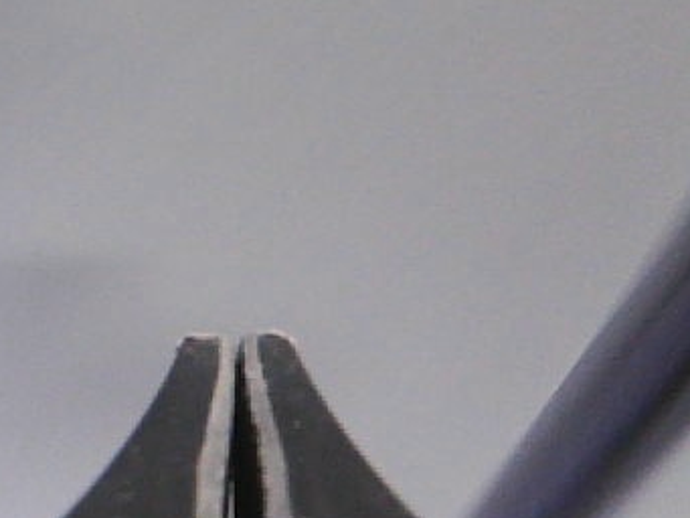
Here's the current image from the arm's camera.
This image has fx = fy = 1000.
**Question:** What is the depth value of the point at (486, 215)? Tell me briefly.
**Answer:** Looks like 186 mm.

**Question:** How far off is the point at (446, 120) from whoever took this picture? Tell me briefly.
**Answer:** About 169 mm from the camera.

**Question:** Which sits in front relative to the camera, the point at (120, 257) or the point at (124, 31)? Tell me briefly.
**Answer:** The point at (124, 31) is nearer the lens.

